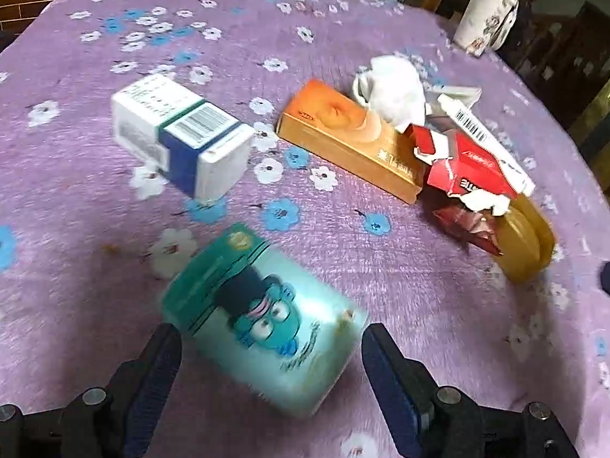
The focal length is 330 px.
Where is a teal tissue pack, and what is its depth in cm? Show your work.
Pixel: (269, 322)
Opposite edges: (188, 265), (340, 373)
Size in the image = sqrt((340 - 188)**2 + (373 - 265)**2) = 186 px
Actual size ~ 7.7 cm
Distance from the camera = focal length * actual size / size in the image = 330 * 7.7 / 186 = 13.7 cm
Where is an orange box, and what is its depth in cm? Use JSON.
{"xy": [320, 120], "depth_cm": 19.7}
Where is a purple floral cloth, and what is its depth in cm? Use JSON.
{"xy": [35, 247], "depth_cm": 13.5}
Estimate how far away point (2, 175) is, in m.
0.147
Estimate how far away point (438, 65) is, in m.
0.395
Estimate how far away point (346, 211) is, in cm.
19.4
